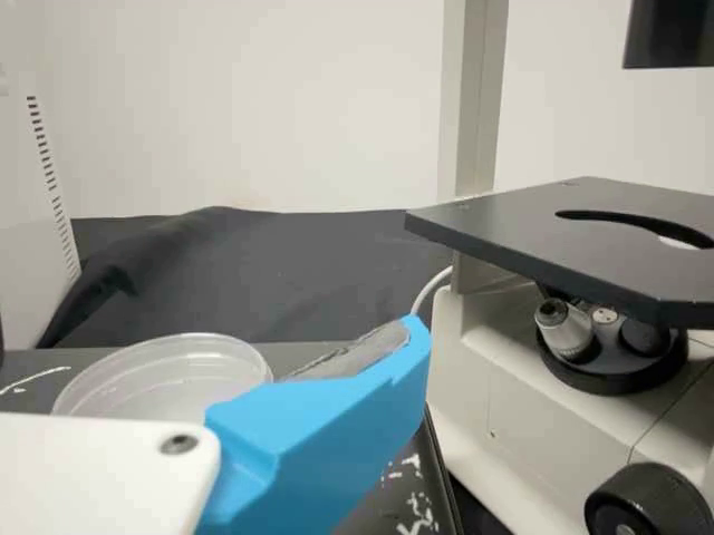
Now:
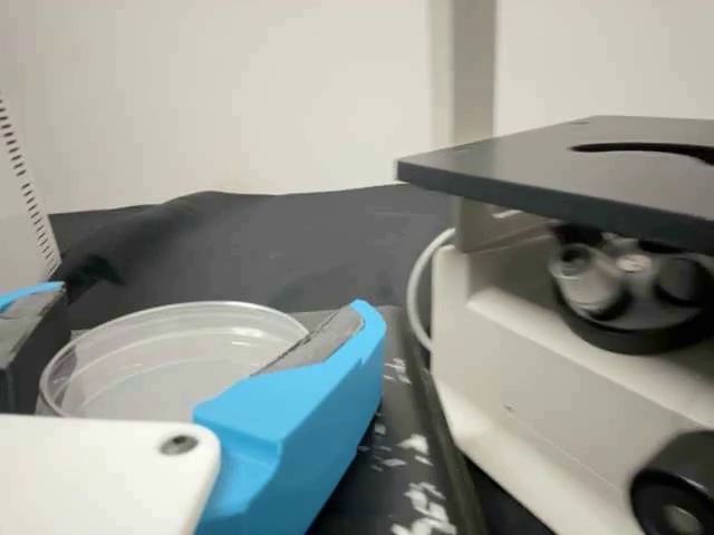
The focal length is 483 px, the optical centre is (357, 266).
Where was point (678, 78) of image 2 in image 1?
[669, 129]
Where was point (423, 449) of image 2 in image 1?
[417, 465]
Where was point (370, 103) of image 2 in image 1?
[378, 133]
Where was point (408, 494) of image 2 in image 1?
[410, 501]
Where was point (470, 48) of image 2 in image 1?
[474, 116]
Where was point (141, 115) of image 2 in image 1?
[159, 132]
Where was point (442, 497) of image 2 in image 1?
[430, 503]
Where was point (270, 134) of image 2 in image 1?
[281, 157]
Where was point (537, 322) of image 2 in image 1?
[520, 360]
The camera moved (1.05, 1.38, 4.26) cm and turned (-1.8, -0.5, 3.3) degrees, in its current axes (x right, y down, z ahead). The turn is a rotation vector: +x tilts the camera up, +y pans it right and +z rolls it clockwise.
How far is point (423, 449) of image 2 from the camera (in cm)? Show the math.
In image 1: (417, 465)
Lens distortion: small
With the camera's turn undone = (417, 465) rotated by (1.8, 0.5, -3.3) degrees = (431, 444)
Disparity in x = 431 - 423 = 8 px, too small to triangulate
Depth: about 14.6 cm
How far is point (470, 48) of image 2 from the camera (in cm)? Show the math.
In image 1: (474, 116)
Lens distortion: small
With the camera's turn undone = (474, 116) rotated by (1.8, 0.5, -3.3) degrees = (470, 92)
Disparity in y = 92 - 48 = 44 px
Pixels from centre = 92 - 266 = -174 px
Depth = (focal length * move down - pixels from centre * move ahead) / disparity = (483 * 1.38 - (-174) * 4.26) / 44 = (666.54 - (-741.24)) / 44 = 1407.78 / 44 = 32.0 cm
